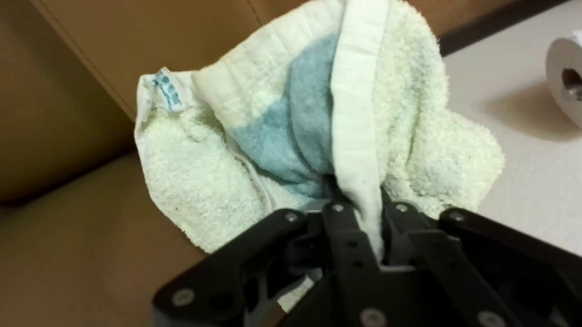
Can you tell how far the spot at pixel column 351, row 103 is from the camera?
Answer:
about 13.6 cm
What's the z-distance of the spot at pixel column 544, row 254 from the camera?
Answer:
about 10.1 cm
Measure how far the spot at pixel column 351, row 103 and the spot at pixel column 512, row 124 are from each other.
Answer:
about 50.4 cm
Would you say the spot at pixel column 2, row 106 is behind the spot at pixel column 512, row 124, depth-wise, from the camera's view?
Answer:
no
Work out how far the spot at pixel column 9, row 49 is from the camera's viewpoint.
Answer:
about 39.5 cm
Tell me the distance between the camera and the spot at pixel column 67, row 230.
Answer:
about 47.2 cm
